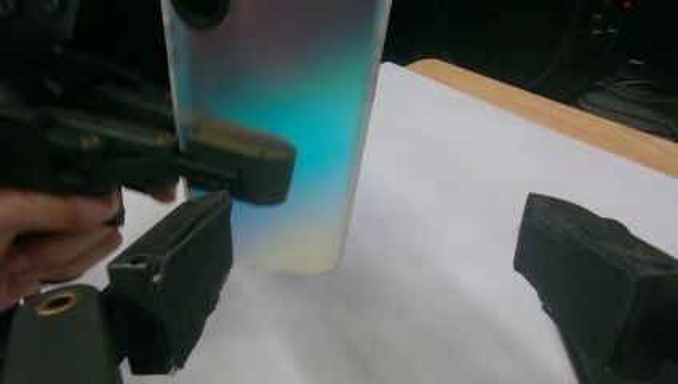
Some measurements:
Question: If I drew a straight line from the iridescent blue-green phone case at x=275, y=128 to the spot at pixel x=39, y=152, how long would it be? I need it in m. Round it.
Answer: About 0.08 m

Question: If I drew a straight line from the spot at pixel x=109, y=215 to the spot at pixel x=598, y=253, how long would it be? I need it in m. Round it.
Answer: About 0.15 m

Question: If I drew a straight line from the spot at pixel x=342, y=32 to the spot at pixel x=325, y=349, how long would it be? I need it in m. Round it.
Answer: About 0.20 m

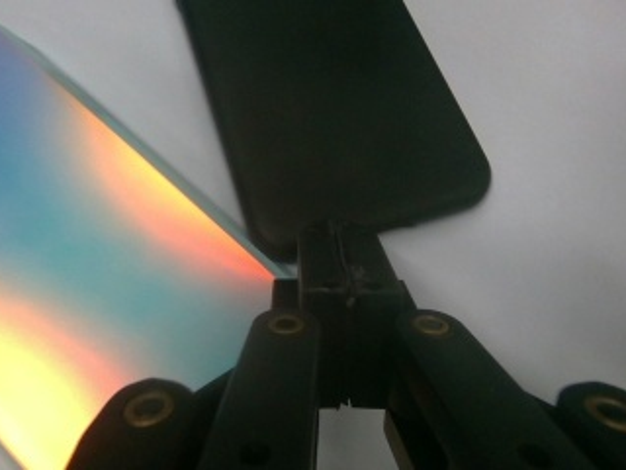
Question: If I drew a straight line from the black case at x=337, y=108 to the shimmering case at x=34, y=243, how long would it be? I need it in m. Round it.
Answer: About 0.10 m

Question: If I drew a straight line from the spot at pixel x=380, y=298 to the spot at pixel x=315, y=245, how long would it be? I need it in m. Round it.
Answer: About 0.02 m

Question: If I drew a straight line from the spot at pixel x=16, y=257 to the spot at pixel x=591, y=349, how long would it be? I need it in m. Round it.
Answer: About 0.16 m

